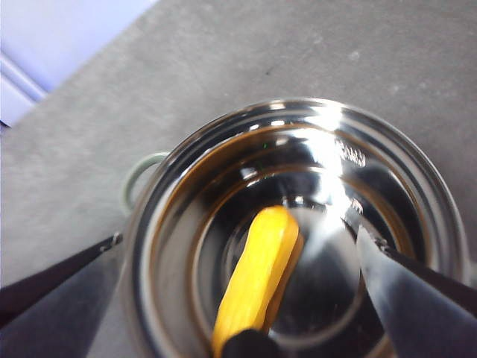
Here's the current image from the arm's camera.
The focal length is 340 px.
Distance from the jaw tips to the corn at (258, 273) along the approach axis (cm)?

11.4 centimeters

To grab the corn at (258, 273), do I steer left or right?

right

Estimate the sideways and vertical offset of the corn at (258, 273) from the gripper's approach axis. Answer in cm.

right 1.2 centimeters, down 10.1 centimeters

